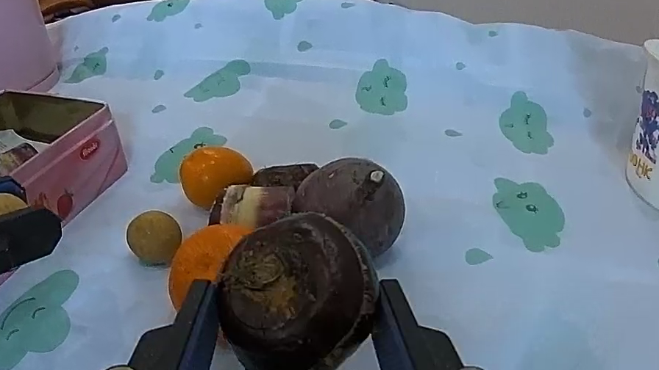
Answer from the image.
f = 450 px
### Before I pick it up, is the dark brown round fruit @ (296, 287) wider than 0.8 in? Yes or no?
Yes.

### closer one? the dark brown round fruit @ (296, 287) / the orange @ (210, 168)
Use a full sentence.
The dark brown round fruit @ (296, 287) and the orange @ (210, 168) differ in depth, and the closer of them is the dark brown round fruit.

